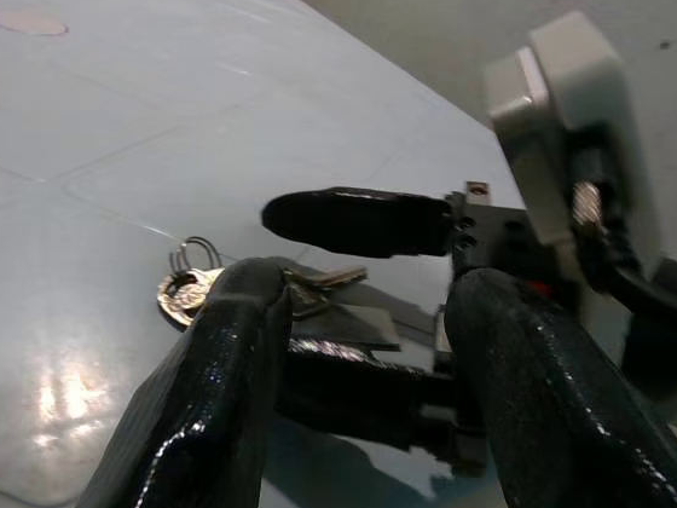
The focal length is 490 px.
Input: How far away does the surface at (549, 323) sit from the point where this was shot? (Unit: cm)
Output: 7 cm.
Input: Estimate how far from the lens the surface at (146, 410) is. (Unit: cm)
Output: 6 cm.
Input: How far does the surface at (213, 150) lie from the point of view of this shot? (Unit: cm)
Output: 28 cm.
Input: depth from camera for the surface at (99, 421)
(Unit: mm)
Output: 133 mm.
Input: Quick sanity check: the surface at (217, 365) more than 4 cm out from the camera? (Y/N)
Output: Y.
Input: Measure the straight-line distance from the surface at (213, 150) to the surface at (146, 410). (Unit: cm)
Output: 23 cm.
